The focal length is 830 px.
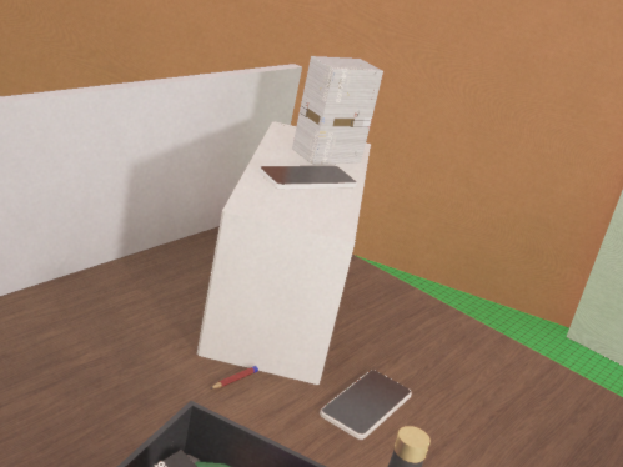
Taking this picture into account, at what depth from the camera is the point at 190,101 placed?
1.41 m

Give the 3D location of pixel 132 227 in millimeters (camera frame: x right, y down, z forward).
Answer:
(-305, -10, 1426)

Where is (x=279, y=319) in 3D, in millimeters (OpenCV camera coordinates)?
(-46, 120, 1184)

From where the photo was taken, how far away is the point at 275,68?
1.57 meters

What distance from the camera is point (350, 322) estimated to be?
1.40m

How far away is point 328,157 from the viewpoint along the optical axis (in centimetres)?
137.0

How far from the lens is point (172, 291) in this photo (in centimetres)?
136.9

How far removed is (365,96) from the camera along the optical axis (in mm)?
1350

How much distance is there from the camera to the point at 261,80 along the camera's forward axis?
5.032 feet

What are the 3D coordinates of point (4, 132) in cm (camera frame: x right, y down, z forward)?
(-42.1, -13.8, 113.7)

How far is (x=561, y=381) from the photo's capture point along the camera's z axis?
4.485ft

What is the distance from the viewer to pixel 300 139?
138.2 centimetres
